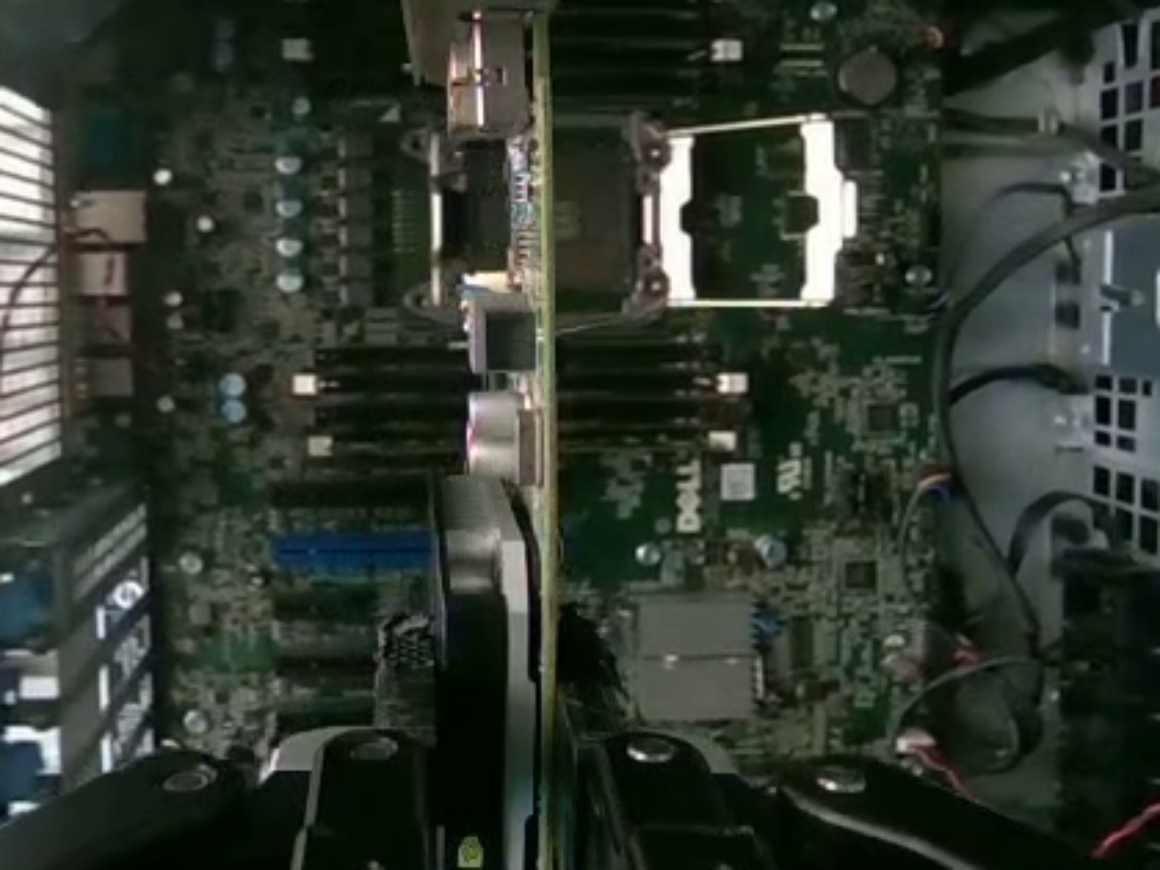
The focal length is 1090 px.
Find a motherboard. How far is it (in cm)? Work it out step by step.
Position in the image: (730, 191)
Edge pixels: (90, 339), (927, 334)
Apparent span = sqrt((927 - 90)^2 + (339 - 334)^2) = 837 px
Real span ≈ 29.7 cm
Depth = focal length * real span / apparent span = 1090 * 29.7 / 837 = 38.7 cm
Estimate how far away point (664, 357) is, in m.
0.389
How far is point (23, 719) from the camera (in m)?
0.281
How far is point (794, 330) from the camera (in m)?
0.393
